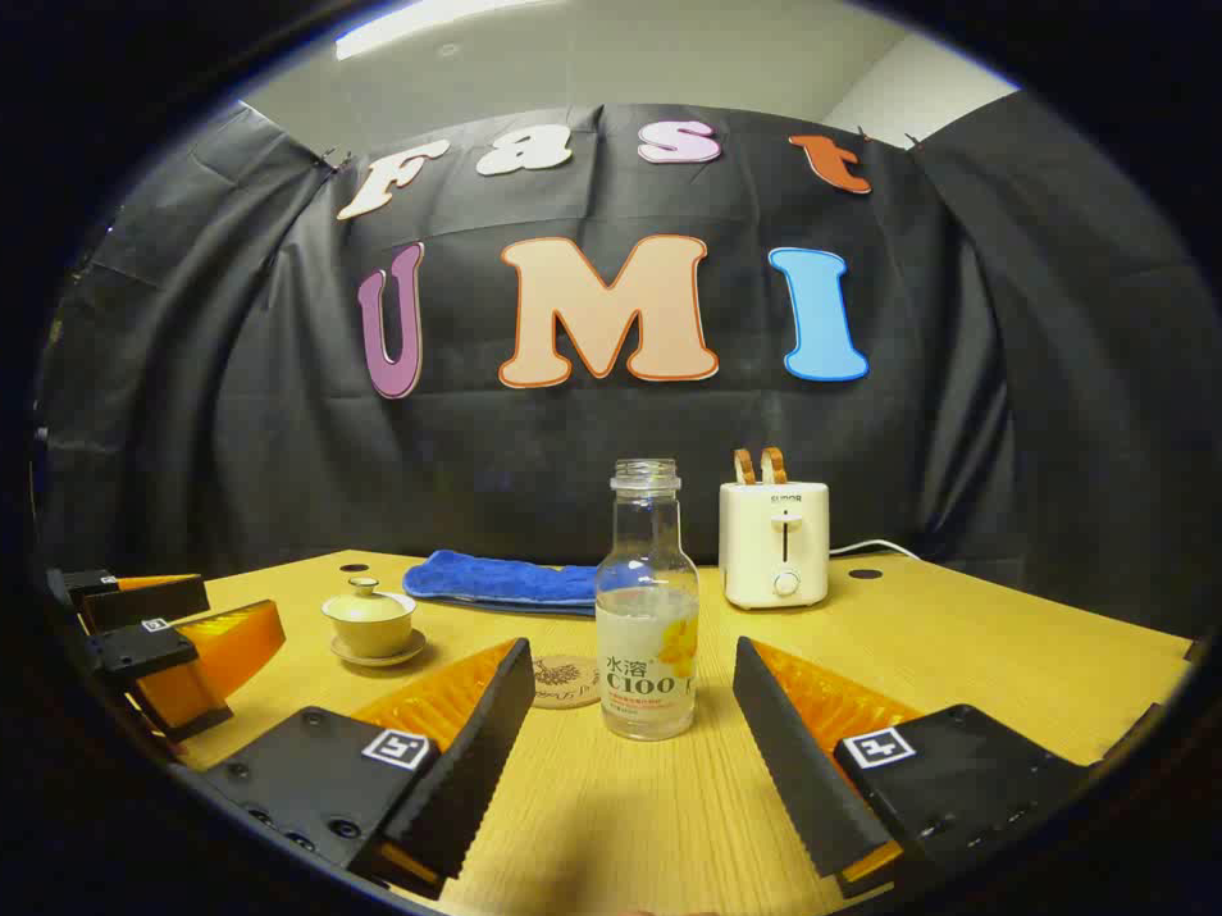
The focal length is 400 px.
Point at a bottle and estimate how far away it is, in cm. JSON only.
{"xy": [647, 602], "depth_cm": 24.0}
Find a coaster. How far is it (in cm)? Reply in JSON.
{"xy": [566, 680], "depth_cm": 33.8}
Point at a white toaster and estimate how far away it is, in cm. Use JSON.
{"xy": [774, 543], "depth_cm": 51.1}
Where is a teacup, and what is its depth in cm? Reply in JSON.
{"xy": [372, 623], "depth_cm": 29.9}
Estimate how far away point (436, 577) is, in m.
0.566
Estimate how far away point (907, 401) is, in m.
0.713
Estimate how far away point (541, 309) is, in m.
0.735
